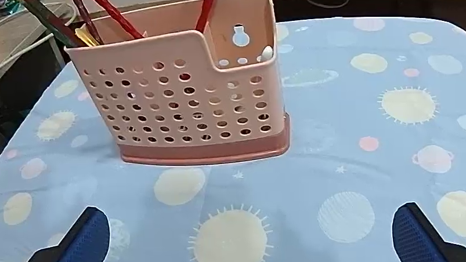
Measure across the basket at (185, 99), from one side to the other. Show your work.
Actual span ≈ 15.8 cm
Edge pixels: (167, 6), (190, 165)
Span in pixels = sqrt((190 - 167)^2 + (165 - 6)^2) = 161 px
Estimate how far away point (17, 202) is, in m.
0.34
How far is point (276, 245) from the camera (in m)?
0.27
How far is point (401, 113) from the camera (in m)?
0.36
